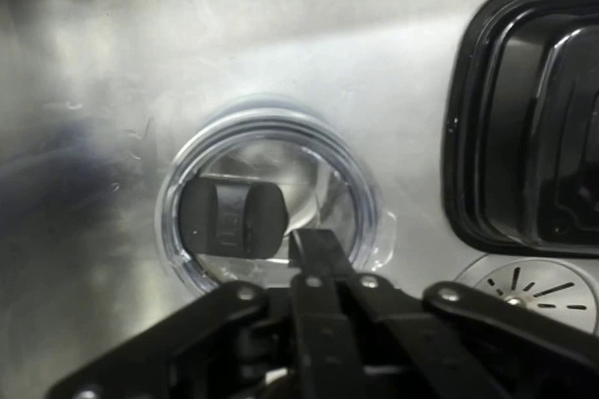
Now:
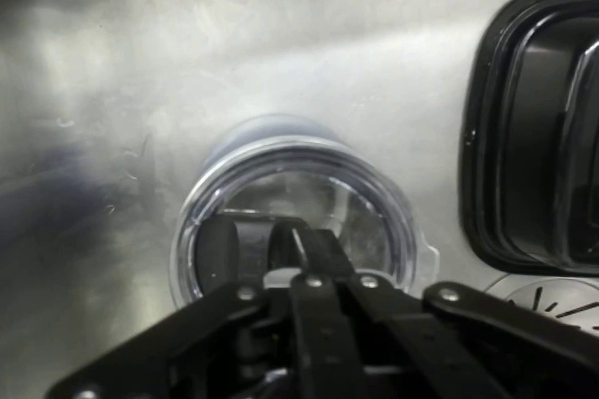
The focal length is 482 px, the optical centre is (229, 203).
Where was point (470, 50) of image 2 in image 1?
[454, 43]
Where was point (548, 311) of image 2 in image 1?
[526, 291]
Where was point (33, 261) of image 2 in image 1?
[44, 232]
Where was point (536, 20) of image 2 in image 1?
[515, 15]
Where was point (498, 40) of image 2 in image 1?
[479, 33]
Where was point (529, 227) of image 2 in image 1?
[503, 209]
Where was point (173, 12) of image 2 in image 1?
[176, 3]
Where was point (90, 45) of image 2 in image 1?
[98, 32]
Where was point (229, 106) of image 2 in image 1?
[227, 92]
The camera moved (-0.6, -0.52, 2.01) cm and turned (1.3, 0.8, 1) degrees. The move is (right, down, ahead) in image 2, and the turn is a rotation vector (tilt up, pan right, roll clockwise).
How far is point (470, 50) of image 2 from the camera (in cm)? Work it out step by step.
Same point in image 1: (454, 43)
Lens distortion: small
Corrected for the turn = (454, 43) rotated by (-1.3, -0.8, -1) degrees = (442, 52)
Parallax in x = 442 - 470 = -28 px
Pixels from centre = 442 - 229 = 213 px
Depth = (focal length * move right - pixels from centre * move ahead) / parallax = (482 * (-0.6) - 213 * 2.01) / (-28) = (-289.2 - 428.13) / (-28) = -717.33 / (-28) = 25.6 cm
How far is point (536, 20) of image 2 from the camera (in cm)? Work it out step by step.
Same point in image 1: (515, 15)
Lens distortion: small
Corrected for the turn = (515, 15) rotated by (-1.3, -0.8, -1) degrees = (500, 24)
Parallax in x = 500 - 536 = -36 px
Pixels from centre = 500 - 229 = 271 px
Depth = (focal length * move right - pixels from centre * move ahead) / parallax = (482 * (-0.6) - 271 * 2.01) / (-36) = (-289.2 - 544.71) / (-36) = -833.91 / (-36) = 23.2 cm
